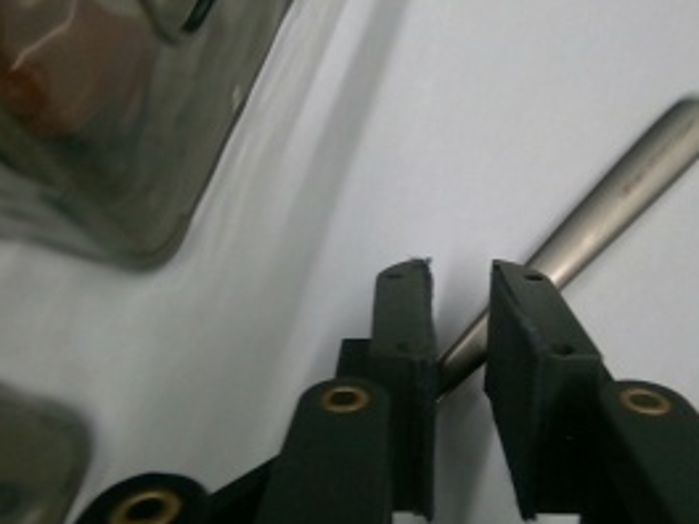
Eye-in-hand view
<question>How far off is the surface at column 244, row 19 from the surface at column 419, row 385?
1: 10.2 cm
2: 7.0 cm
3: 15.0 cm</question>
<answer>1</answer>
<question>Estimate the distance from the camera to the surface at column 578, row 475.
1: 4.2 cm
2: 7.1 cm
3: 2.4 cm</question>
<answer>2</answer>
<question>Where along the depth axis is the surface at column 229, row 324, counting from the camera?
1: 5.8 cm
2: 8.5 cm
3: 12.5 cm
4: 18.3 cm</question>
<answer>3</answer>
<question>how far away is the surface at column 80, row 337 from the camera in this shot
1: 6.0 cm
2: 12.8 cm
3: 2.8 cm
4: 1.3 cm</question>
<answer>2</answer>
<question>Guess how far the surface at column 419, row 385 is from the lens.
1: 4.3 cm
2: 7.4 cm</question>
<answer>2</answer>
